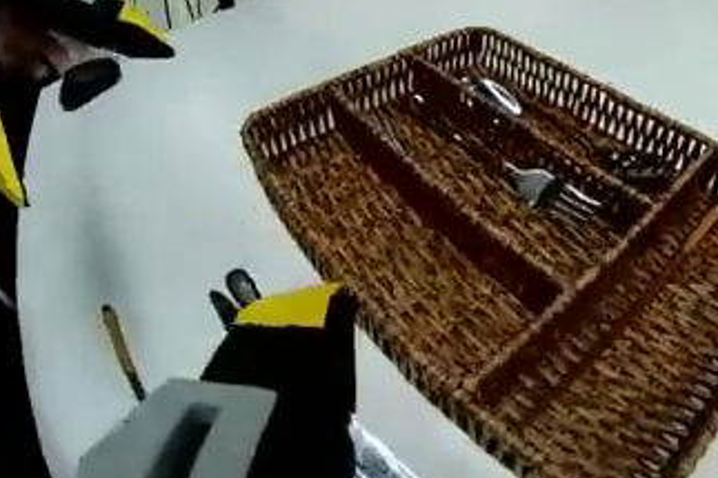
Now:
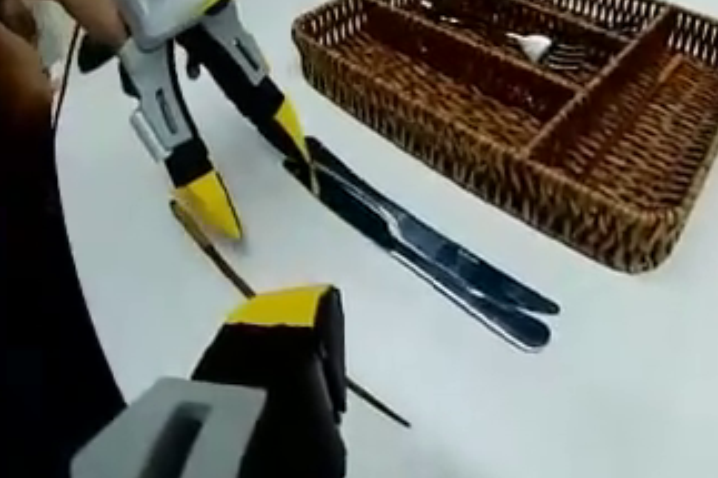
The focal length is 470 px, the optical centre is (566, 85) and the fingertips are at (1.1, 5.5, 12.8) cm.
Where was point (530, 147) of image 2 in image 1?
[478, 379]
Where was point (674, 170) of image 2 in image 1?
[682, 388]
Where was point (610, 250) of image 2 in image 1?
out of view
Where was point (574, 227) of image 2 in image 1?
[527, 472]
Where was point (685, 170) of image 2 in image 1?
[696, 388]
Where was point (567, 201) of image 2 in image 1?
[515, 454]
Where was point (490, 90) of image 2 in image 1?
[462, 246]
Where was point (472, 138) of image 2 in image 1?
[406, 350]
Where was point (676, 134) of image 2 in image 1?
[694, 333]
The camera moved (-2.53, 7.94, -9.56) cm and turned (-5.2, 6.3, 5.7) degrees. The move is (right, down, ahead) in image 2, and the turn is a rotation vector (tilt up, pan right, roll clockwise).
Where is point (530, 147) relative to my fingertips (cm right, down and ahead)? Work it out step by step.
In image 1: (478, 379)
Lens distortion: too large to triangulate
Estimated depth ~ 27.5 cm
Right of the camera = (x - centre x) * depth / focal length = (530 - 566) * 27.5 / 470 = -2.1 cm
Down from the camera = (y - centre y) * depth / focal length = (147 - 85) * 27.5 / 470 = 3.6 cm
From the fingertips = (right, down, depth) - fingertips = (-2.1, 3.6, 27.5) - (1.1, 5.5, 12.8) = (-3.2, -1.9, 14.7) cm
Would the fingertips close on that exact spot? no
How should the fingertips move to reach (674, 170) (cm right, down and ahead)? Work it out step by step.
In image 1: (682, 388)
Lens distortion: too large to triangulate
Estimated depth ~ 33.0 cm
Right of the camera ~ 7.8 cm
Down from the camera ~ 6.1 cm
From the fingertips = (right, down, depth) - fingertips = (7.8, 6.1, 33.0) - (1.1, 5.5, 12.8) = (6.7, 0.6, 20.2) cm
Would the fingertips close on that exact spot? no
